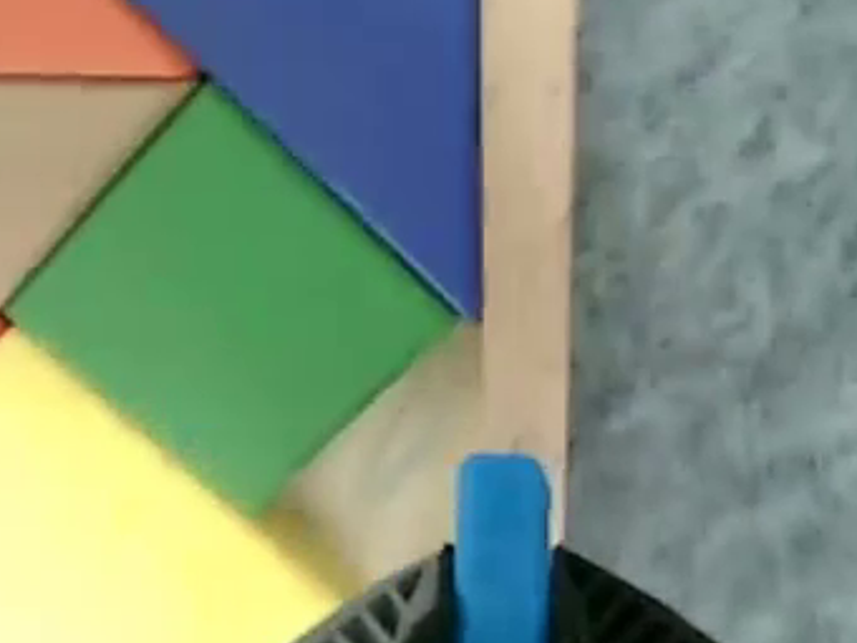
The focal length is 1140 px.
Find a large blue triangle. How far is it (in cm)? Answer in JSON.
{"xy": [306, 1], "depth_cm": 11.2}
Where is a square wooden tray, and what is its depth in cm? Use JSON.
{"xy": [525, 127], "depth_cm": 11.6}
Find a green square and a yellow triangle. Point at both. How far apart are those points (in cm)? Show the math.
Green square: at (230, 306), depth ≈ 12.4 cm
Yellow triangle: at (28, 556), depth ≈ 13.8 cm
Difference in the image plane ≈ 4.0 cm
Depth difference = 13.8 − 12.4 = 1.4 cm
Total distance = √(difference in the image plane² + depth difference²) = √(4.0² + 1.4²) = 4.2 cm
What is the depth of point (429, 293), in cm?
12.4
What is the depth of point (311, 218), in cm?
12.1
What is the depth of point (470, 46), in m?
0.114
